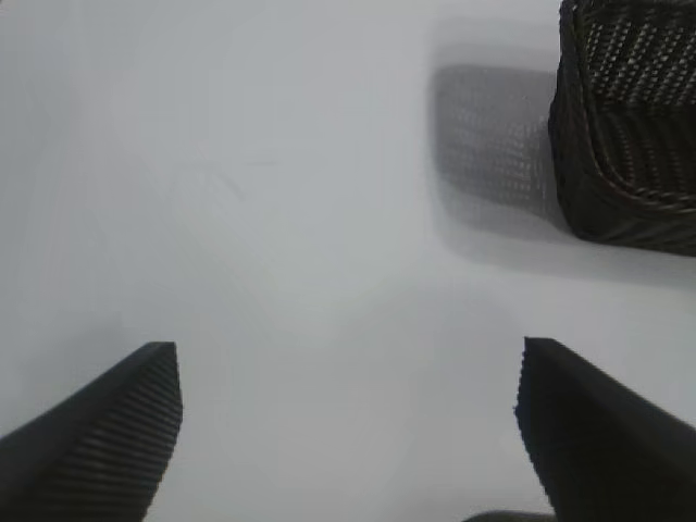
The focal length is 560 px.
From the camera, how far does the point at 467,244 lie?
41.6cm

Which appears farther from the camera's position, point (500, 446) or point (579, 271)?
point (579, 271)

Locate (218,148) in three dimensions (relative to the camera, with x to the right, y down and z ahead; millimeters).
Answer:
(-107, -77, 440)

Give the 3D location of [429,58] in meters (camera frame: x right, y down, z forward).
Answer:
(0.068, -0.174, 0.518)

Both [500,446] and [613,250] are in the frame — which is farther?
[613,250]

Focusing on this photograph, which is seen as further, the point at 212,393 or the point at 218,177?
the point at 218,177

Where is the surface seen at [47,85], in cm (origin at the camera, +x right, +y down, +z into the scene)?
(-24.9, -13.1, 45.8)

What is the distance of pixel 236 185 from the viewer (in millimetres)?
424

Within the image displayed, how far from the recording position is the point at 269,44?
19.99 inches

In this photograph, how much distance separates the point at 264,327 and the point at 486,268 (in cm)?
16.4

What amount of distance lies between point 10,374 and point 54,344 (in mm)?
28

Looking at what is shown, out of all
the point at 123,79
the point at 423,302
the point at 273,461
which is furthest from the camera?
the point at 123,79

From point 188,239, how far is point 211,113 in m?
0.12

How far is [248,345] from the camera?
35.9cm

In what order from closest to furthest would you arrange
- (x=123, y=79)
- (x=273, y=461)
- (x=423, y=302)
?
(x=273, y=461) → (x=423, y=302) → (x=123, y=79)

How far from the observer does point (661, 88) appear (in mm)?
473

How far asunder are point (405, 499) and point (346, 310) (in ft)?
0.40

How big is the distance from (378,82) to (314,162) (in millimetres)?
109

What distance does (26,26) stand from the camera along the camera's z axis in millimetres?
490

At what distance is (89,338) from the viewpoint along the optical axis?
351 millimetres

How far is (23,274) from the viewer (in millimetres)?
370

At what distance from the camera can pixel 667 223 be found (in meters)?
0.36

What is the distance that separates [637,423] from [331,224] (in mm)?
336
